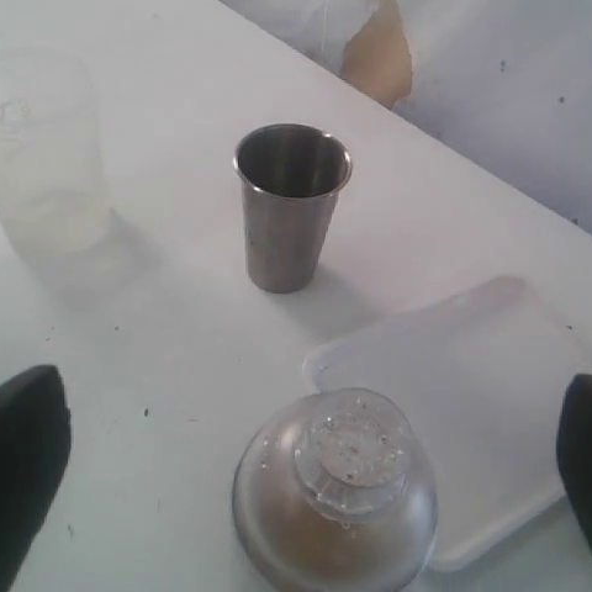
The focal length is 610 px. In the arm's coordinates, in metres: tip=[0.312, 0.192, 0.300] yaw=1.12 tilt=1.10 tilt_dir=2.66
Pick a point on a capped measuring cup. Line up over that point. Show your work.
Capped measuring cup: at (336, 524)
Where the gripper would land: below the picture
Gap right in the picture ≈ 0.018 m
Gap up in the picture ≈ 0.027 m
Picture right, in the arm's axes = (cos(yaw), sin(yaw)) = (cos(1.12), sin(1.12)) = (0.436, 0.900)
Picture up, in the arm's axes = (-sin(yaw), cos(yaw)) = (-0.900, 0.436)
Move = gap right · picture right + gap up · picture up = 0.018 · (0.436, 0.900) + 0.027 · (-0.900, 0.436) = (-0.016, 0.028) m
Target = tip + move = (0.312, 0.192) + (-0.016, 0.028) = (0.296, 0.220) m
Distance to move = √((-0.016)² + 0.028²) = 0.032 m
Lined up before the move (within 0.02 m)? 0.032 ≥ 0.02, so no
